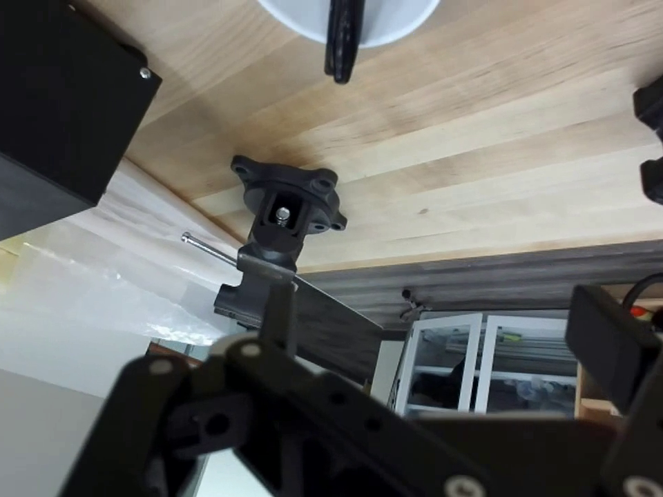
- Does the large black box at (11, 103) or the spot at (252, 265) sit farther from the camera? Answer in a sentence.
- Looking at the large black box at (11, 103) and the spot at (252, 265), the one further back is the spot at (252, 265).
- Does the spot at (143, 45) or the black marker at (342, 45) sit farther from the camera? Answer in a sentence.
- Looking at the spot at (143, 45) and the black marker at (342, 45), the one further back is the spot at (143, 45).
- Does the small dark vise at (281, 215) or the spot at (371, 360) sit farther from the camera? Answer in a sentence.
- Looking at the small dark vise at (281, 215) and the spot at (371, 360), the one further back is the spot at (371, 360).
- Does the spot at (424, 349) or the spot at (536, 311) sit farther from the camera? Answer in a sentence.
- Looking at the spot at (424, 349) and the spot at (536, 311), the one further back is the spot at (424, 349).
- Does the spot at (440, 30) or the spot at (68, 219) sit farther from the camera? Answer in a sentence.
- Looking at the spot at (440, 30) and the spot at (68, 219), the one further back is the spot at (68, 219).
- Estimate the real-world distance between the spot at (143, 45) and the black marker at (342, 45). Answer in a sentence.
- In the real scene, the spot at (143, 45) and the black marker at (342, 45) are separated by 28 cm, point to point.
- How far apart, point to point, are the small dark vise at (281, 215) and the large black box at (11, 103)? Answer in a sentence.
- The straight-line distance between the small dark vise at (281, 215) and the large black box at (11, 103) is 24 cm.
